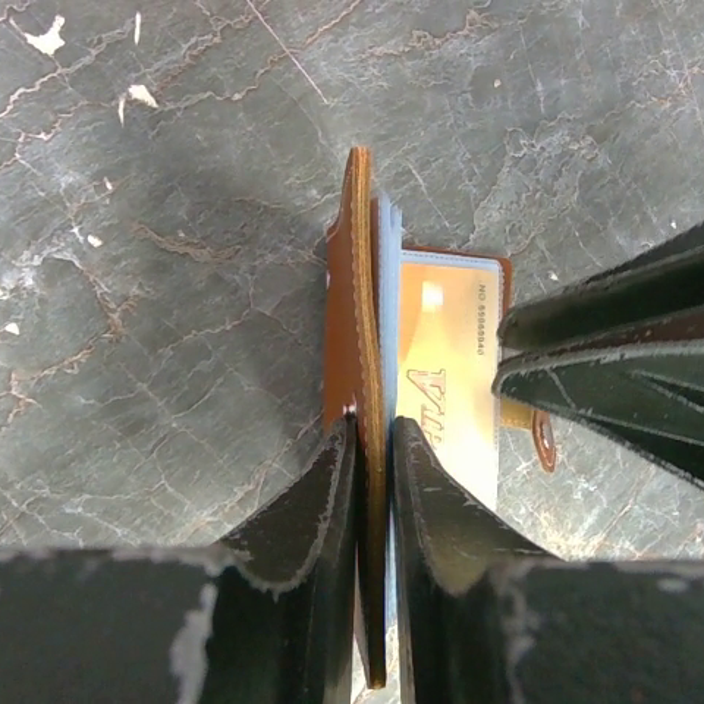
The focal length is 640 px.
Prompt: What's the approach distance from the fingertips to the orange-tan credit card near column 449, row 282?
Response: 8.1 centimeters.

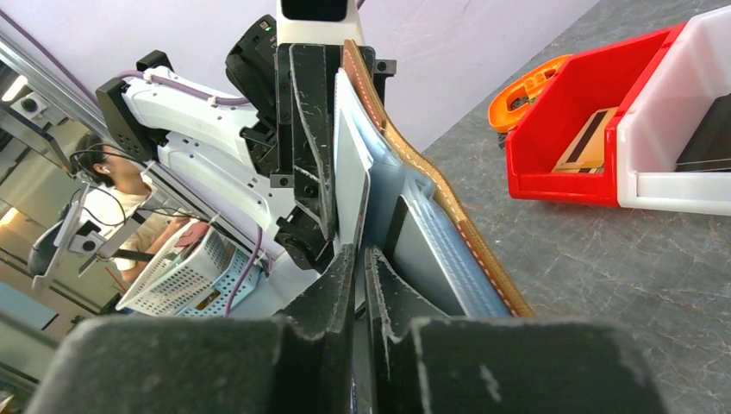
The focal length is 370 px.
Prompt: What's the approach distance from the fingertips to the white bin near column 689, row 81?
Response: 20.6 centimeters.

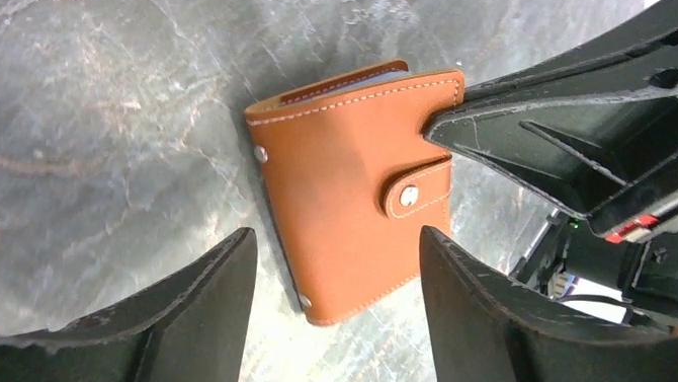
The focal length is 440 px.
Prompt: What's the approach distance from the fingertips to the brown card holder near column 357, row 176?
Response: 3.0 centimeters.

